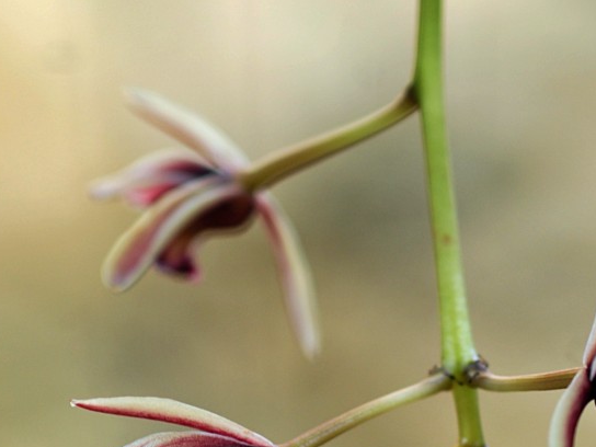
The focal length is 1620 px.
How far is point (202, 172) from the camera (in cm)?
20.2
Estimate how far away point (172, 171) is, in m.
0.203
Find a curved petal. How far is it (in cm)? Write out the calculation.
Location: (173, 415)
Endpoints: (70, 402), (275, 446)
Size in pixels = sqrt((275 - 70)^2 + (446 - 402)^2) = 210 px
Physical size ≈ 1.9 cm
Depth = focal length * physical size / size in pixels = 1620 * 1.9 / 210 = 14.7 cm
